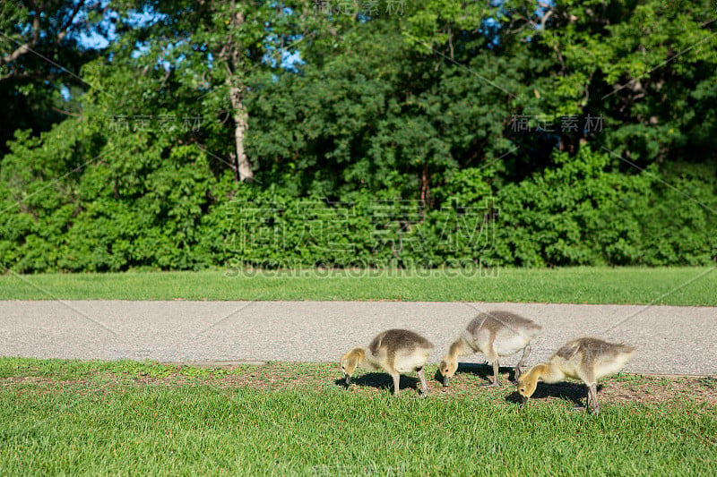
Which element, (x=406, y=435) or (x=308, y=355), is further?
(x=308, y=355)

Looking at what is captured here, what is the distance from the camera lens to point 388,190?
1653 cm

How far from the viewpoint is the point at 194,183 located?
17.0 meters

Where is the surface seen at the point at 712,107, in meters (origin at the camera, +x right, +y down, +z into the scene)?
(9.14, -3.38, 15.98)

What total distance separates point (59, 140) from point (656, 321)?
52.2ft

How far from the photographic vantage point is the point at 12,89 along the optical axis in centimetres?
2314

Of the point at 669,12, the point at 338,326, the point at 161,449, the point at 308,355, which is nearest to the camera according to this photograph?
the point at 161,449

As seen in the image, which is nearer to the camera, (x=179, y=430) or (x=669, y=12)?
(x=179, y=430)

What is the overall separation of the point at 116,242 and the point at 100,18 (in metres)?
7.76

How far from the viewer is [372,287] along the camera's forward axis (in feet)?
40.7

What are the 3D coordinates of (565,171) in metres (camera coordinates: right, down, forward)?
(5.43, -1.77, 16.25)

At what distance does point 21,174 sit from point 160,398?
14.9 meters

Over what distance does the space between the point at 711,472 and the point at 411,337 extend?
2.29m

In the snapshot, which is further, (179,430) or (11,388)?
(11,388)

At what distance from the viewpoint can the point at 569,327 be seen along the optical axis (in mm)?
8555

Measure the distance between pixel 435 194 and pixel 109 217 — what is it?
29.9 feet

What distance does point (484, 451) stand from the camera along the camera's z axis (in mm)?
4027

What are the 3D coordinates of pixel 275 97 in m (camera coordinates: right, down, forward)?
(-2.14, -3.65, 15.95)

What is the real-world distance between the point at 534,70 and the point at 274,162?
7.60 meters

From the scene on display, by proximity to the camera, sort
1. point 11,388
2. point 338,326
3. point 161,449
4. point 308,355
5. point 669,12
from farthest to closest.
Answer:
point 669,12 > point 338,326 > point 308,355 > point 11,388 > point 161,449

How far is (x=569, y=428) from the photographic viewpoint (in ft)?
14.7

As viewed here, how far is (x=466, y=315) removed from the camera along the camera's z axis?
9.53 m

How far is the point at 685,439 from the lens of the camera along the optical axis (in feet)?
14.0
